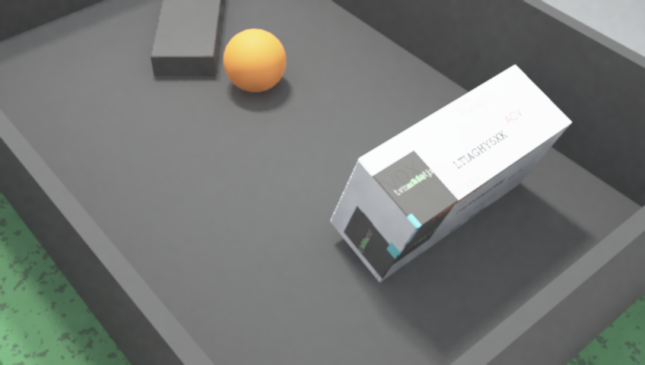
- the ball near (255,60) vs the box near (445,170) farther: the ball
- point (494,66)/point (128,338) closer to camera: point (128,338)
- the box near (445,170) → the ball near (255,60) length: 23.5 cm
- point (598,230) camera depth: 60.5 cm
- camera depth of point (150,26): 78.9 cm
